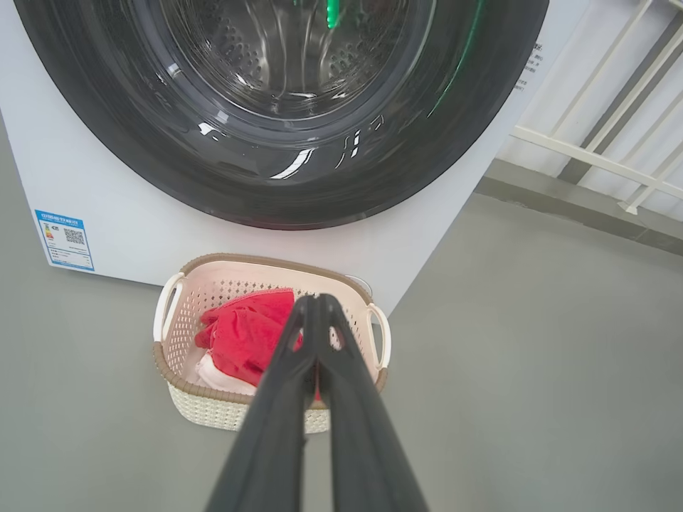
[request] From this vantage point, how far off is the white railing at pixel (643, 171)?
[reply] 1.46m
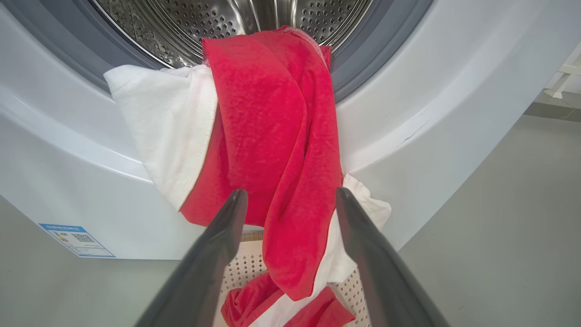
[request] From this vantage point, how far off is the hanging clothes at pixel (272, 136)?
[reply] 0.20m
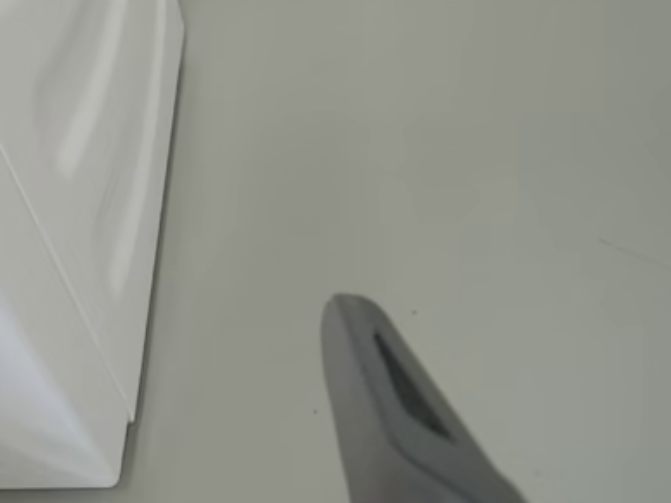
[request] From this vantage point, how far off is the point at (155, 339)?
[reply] 0.52m
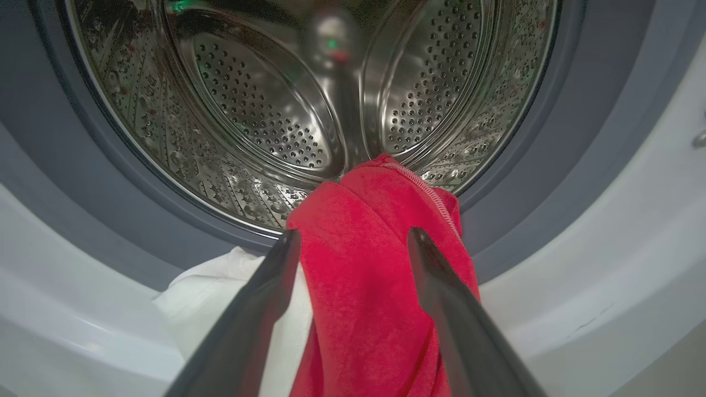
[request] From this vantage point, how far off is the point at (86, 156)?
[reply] 0.16m
